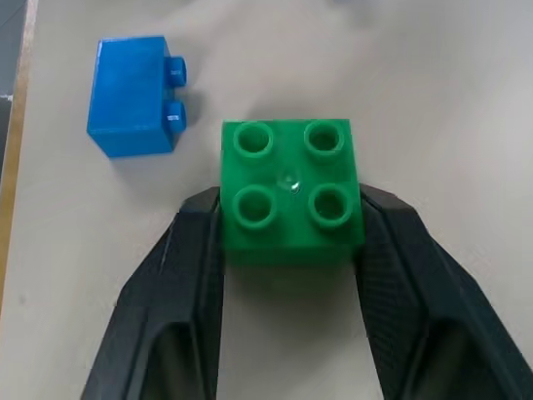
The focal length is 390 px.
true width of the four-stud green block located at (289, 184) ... 0.030 metres
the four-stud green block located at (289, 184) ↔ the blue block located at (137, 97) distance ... 0.048 metres
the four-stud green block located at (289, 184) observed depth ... 0.083 metres
